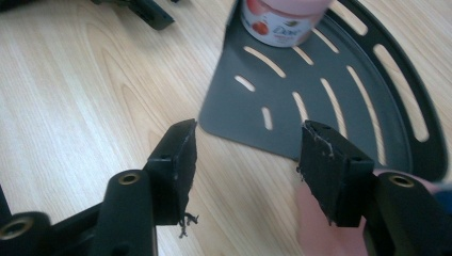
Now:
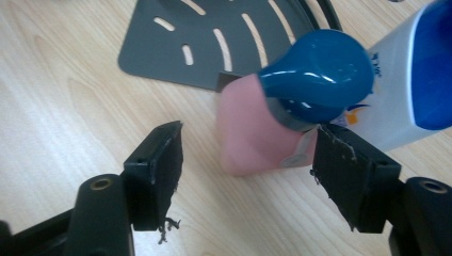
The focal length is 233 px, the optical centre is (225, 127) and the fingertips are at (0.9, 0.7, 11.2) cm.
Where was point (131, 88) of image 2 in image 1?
[209, 147]
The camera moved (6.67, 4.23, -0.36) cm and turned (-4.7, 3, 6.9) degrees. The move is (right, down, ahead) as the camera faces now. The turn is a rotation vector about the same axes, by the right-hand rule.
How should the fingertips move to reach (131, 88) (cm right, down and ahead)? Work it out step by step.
In image 1: (209, 147)
Lens distortion: small
Without the rotation = (209, 147) rotated by (4.7, -3, -6.9) degrees = (198, 130)
Disparity in x = 198 - 131 = 67 px
Pixels from centre = 198 - 225 = -27 px
Depth = (focal length × move right - pixels from centre × move ahead) / disparity = (233 × 6.67 - (-27) × (-0.36)) / 67 = (1554.11 - 9.72) / 67 = 1544.39 / 67 = 23.1 cm
Right of the camera = (x - centre x) × depth / focal length = (131 - 225) × 23.1 / 233 = -9.3 cm
Down from the camera = (y - centre y) × depth / focal length = (88 - 127) × 23.1 / 233 = -3.9 cm
From the fingertips = (right, down, depth) - fingertips = (-9.3, -3.9, 23.1) - (0.9, 0.7, 11.2) = (-10.2, -4.6, 11.9) cm
Between the fingers? no
